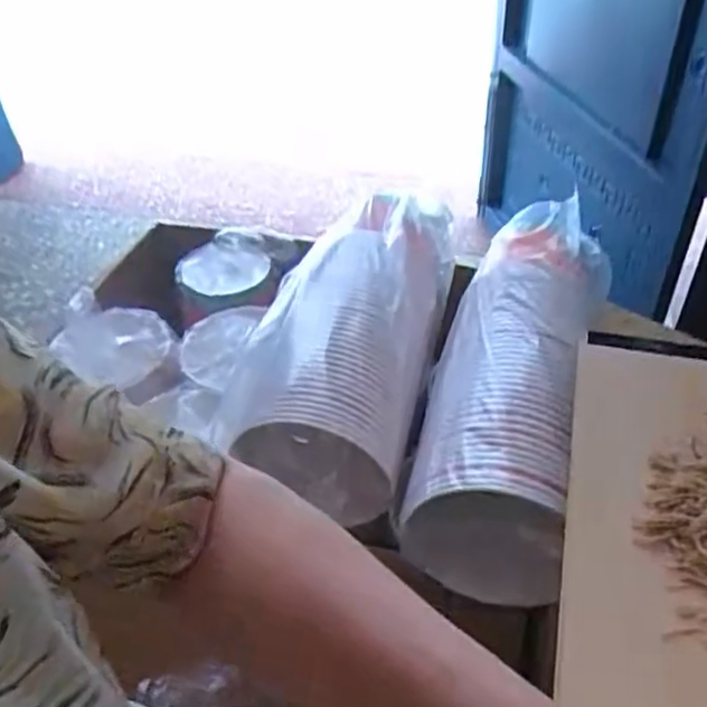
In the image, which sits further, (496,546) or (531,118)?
(531,118)

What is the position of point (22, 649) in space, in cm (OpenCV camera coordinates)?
(-10.6, 9.4, 23.4)

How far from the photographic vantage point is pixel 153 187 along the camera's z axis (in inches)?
83.69

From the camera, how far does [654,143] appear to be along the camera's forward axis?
149.8cm

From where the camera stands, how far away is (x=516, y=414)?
0.678 metres

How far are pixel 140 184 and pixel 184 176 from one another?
0.156 meters

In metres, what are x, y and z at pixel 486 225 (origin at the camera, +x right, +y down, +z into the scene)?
(0.381, -0.368, 2.103)

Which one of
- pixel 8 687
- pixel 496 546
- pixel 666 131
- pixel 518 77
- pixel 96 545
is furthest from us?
pixel 518 77

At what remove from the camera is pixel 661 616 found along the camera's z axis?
475 millimetres

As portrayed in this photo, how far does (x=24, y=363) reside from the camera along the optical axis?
27.3 centimetres

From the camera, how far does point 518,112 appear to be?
5.646 feet

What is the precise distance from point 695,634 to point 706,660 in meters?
0.016

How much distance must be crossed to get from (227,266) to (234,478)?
77.3 centimetres

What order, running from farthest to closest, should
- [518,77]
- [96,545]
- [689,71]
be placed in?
[518,77] → [689,71] → [96,545]

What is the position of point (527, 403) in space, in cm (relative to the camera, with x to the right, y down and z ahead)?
(16.3, 4.7, 68.4)

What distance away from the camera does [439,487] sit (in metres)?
0.610

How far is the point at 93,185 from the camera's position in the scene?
2.304 meters

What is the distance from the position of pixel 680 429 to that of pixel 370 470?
261mm

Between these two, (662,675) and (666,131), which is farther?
(666,131)

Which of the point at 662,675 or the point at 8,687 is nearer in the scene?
the point at 8,687

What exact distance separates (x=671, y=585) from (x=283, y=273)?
30.18 inches

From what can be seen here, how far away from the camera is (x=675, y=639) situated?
0.465 m

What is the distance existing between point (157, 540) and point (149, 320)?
2.420ft
